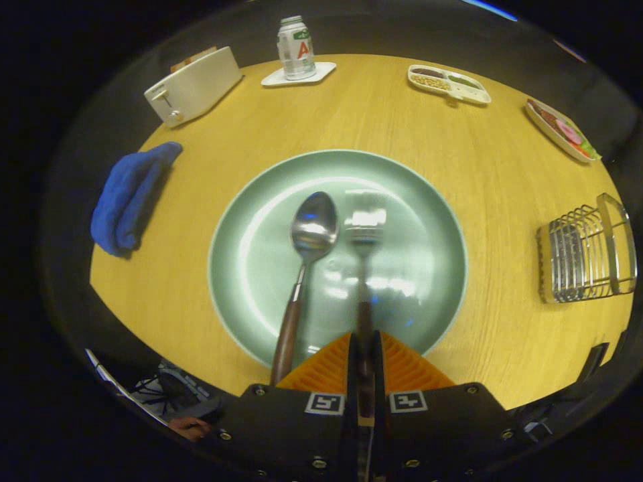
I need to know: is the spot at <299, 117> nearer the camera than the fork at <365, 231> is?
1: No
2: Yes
1
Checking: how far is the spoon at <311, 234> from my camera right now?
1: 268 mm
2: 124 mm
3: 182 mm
3
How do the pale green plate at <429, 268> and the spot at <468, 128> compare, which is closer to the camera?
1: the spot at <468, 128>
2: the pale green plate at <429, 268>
2
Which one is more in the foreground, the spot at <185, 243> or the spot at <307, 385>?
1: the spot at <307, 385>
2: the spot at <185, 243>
1
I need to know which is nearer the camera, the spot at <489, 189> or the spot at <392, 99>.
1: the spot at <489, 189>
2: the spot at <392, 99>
1
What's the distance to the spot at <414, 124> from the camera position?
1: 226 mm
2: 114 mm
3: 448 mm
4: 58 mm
1
